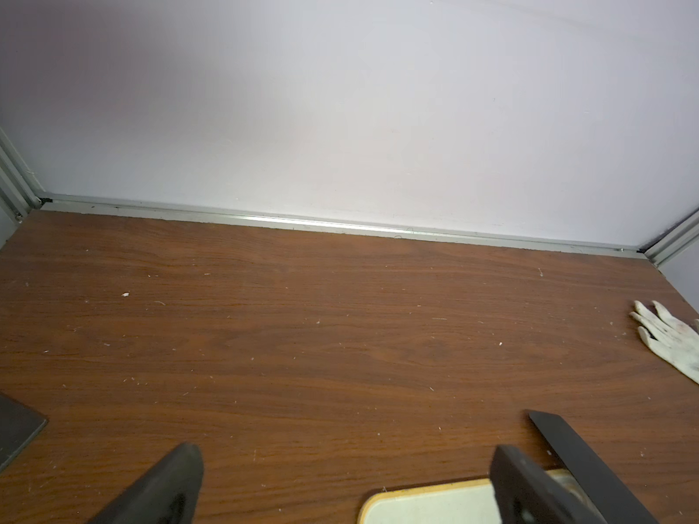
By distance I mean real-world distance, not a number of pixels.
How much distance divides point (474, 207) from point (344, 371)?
35.7cm

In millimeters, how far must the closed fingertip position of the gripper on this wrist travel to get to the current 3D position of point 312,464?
217

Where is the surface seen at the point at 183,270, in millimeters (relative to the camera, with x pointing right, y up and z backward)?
(-220, -12, -387)

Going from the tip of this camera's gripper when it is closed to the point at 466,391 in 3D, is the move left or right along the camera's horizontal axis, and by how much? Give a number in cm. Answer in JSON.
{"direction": "right", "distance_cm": 13.9}

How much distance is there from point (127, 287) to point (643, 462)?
63.3cm

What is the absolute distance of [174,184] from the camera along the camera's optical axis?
1.457 feet

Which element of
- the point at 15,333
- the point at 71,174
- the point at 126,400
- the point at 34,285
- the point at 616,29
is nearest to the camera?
the point at 126,400

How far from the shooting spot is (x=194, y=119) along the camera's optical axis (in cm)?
38.8

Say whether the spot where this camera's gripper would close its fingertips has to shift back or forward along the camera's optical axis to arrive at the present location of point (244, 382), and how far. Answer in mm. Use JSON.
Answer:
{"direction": "forward", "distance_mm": 214}

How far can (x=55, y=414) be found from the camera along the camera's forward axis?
260 mm

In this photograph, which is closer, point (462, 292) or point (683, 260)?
point (462, 292)

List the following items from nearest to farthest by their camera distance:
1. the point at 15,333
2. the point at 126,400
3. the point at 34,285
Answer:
the point at 126,400
the point at 15,333
the point at 34,285

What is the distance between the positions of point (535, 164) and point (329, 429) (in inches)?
18.57

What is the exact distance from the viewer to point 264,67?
35.7 cm

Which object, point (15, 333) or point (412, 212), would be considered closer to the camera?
point (15, 333)

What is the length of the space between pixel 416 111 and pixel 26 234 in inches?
21.15

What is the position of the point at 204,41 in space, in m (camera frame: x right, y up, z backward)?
(-0.160, 0.226, -0.336)

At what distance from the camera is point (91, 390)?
10.93 inches

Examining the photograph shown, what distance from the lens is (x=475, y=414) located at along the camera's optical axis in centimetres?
32.5

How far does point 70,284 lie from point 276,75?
0.342 m

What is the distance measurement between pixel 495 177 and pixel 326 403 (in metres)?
0.413

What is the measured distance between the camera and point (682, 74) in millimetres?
405

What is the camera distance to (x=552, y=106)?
0.418 m

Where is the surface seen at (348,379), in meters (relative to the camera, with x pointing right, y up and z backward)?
(-0.001, -0.125, -0.327)

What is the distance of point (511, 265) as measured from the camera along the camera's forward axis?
50.6cm

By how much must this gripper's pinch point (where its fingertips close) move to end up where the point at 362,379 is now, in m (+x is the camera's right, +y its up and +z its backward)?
(0.016, -0.070, -0.237)

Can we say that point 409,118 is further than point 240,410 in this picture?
Yes
